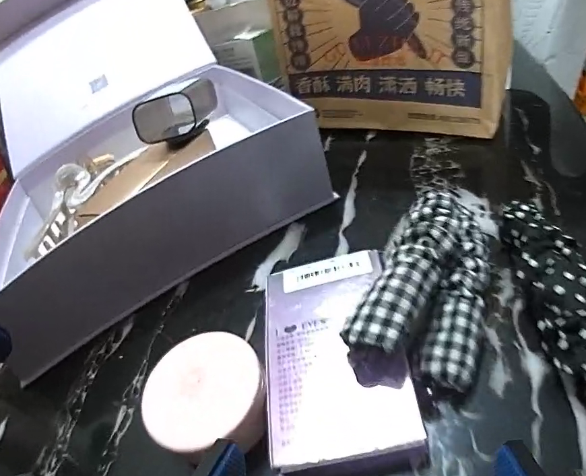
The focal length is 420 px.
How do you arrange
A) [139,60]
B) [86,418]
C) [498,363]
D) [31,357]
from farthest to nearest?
[139,60] → [31,357] → [86,418] → [498,363]

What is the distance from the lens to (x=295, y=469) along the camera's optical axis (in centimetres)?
11.3

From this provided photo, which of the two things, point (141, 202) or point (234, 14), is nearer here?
point (141, 202)

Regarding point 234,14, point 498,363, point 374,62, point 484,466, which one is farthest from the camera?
point 234,14

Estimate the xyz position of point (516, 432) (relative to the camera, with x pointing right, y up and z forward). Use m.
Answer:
(0.074, -0.063, 0.113)

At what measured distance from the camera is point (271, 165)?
215 mm

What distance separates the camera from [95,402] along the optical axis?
17.7cm

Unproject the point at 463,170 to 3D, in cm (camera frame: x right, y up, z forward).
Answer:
(10.2, 4.5, 23.8)

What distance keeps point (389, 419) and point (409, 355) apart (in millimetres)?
28

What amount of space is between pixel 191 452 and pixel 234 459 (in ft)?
0.090

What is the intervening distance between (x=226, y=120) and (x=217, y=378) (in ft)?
0.996

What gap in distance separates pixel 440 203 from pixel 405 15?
5.72 inches

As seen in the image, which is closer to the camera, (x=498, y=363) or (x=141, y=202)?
(x=498, y=363)

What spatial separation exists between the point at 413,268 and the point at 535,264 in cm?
5.0

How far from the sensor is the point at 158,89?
36.8cm

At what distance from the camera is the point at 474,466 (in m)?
0.109

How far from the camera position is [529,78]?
0.347 metres

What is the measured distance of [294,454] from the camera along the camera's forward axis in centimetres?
11.5

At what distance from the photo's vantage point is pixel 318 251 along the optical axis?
21.1 cm

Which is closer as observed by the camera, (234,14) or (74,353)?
(74,353)

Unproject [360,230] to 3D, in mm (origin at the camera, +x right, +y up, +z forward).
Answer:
(35, 4, 215)

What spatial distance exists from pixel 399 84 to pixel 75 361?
0.860 feet

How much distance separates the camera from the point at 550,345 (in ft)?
0.404
